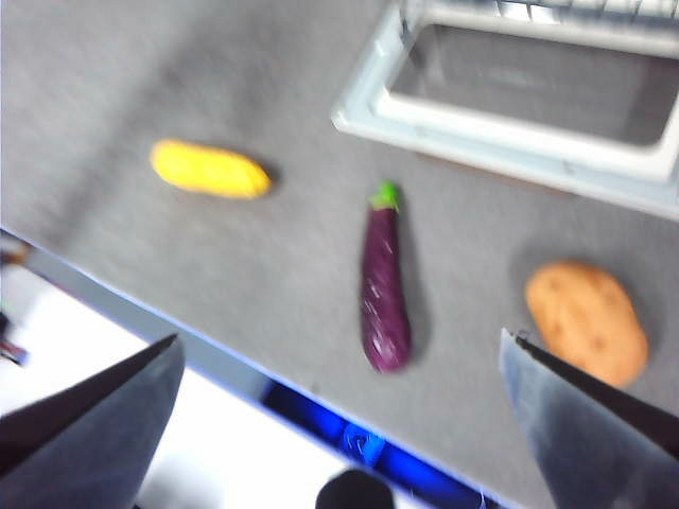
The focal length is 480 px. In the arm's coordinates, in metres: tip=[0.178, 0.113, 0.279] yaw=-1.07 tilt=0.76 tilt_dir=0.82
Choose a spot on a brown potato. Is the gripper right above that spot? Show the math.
Brown potato: pixel (586, 321)
Going straight down, the gripper lands at: (441, 397)
Error right in the image ≈ 0.101 m
Error up in the image ≈ 0.044 m
Image right, in the arm's axes = (cos(yaw), sin(yaw)) = (cos(-1.07), sin(-1.07)) = (0.480, -0.877)
Image up, in the arm's axes = (-sin(yaw), cos(yaw)) = (0.877, 0.480)
Move = error right * image right + error up * image up = 0.101 * (0.480, -0.877) + 0.044 * (0.877, 0.480) = (0.087, -0.067) m
New position = tip + move = (0.178, 0.113) + (0.087, -0.067) = (0.265, 0.046) m
Distance to move = sqrt(0.087^2 + (-0.067)^2) = 0.110 m
Lined up (within 0.02 m)? 0.110 >= 0.02, so no
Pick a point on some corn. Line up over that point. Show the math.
Corn: pixel (209, 171)
Going straight down, the gripper lands at: (441, 397)
Error right in the image ≈ -0.206 m
Error up in the image ≈ 0.209 m
Image right, in the arm's axes = (cos(yaw), sin(yaw)) = (cos(-1.07), sin(-1.07)) = (0.480, -0.877)
Image up, in the arm's axes = (-sin(yaw), cos(yaw)) = (0.877, 0.480)
Move = error right * image right + error up * image up = -0.206 * (0.480, -0.877) + 0.209 * (0.877, 0.480) = (0.084, 0.281) m
New position = tip + move = (0.178, 0.113) + (0.084, 0.281) = (0.262, 0.394) m
Distance to move = sqrt(0.084^2 + 0.281^2) = 0.293 m
Already lined up (within 0.02 m)? 0.293 >= 0.02, so no
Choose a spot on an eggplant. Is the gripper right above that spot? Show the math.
Eggplant: pixel (384, 280)
Going straight down, the gripper lands at: (441, 397)
Error right in the image ≈ -0.036 m
Error up in the image ≈ 0.088 m
Image right, in the arm's axes = (cos(yaw), sin(yaw)) = (cos(-1.07), sin(-1.07)) = (0.480, -0.877)
Image up, in the arm's axes = (-sin(yaw), cos(yaw)) = (0.877, 0.480)
Move = error right * image right + error up * image up = -0.036 * (0.480, -0.877) + 0.088 * (0.877, 0.480) = (0.060, 0.074) m
New position = tip + move = (0.178, 0.113) + (0.060, 0.074) = (0.238, 0.187) m
Distance to move = sqrt(0.060^2 + 0.074^2) = 0.095 m
Lined up (within 0.02 m)? 0.095 >= 0.02, so no
